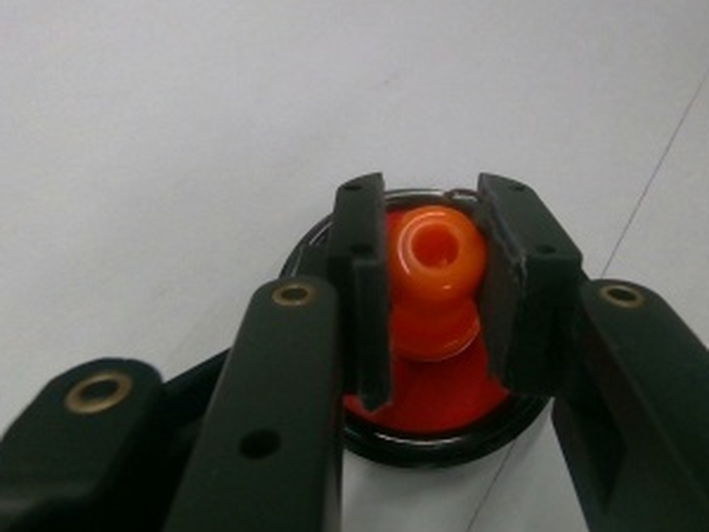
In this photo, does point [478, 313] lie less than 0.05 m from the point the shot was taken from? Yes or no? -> No.
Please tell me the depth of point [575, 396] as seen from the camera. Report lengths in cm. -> 7.4 cm.
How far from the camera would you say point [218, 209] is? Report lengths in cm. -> 14.8 cm.
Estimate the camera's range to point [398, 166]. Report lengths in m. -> 0.152 m.
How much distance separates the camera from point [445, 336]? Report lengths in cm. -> 10.3 cm.
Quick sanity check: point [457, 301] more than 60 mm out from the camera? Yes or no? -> Yes.
